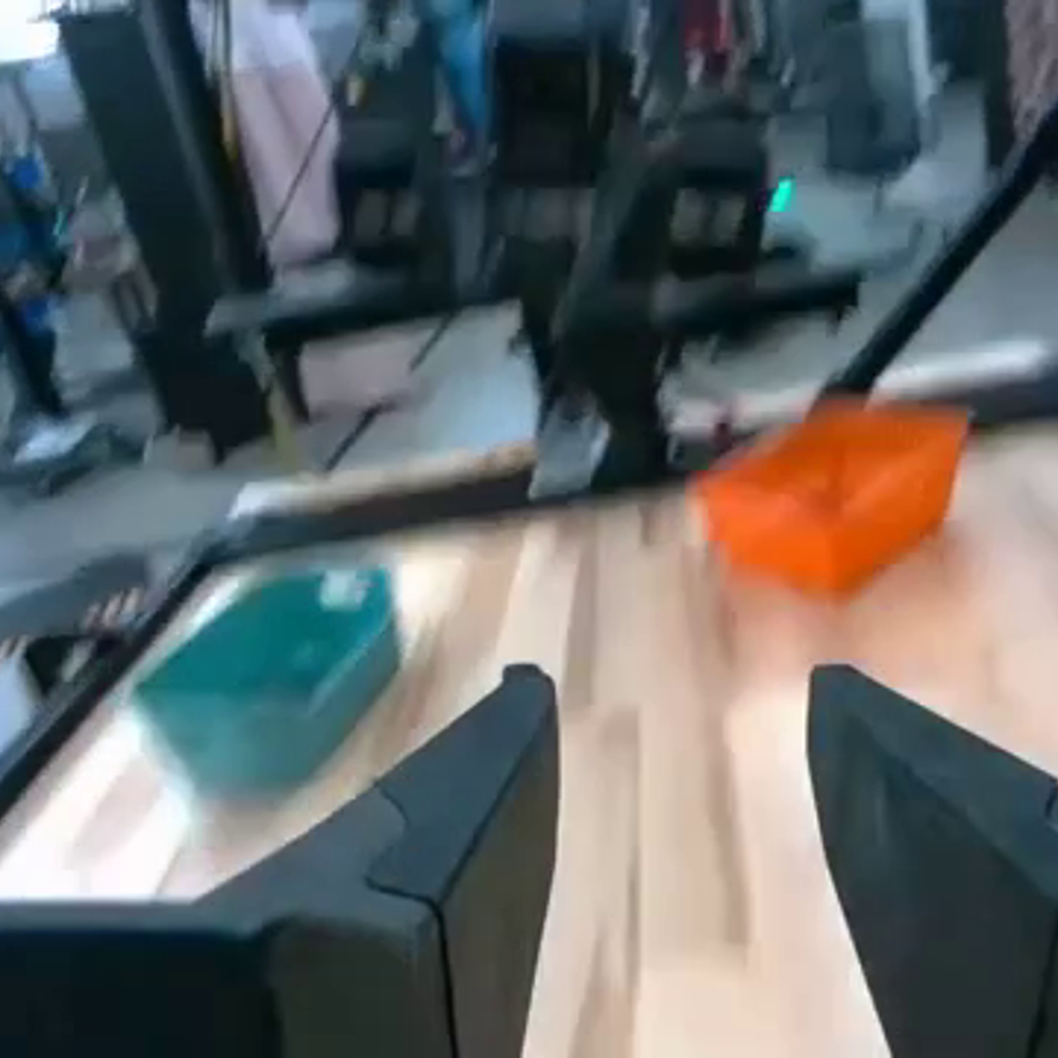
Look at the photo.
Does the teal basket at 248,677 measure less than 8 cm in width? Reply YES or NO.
NO.
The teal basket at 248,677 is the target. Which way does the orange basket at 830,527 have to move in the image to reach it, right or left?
left
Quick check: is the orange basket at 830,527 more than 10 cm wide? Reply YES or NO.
YES.
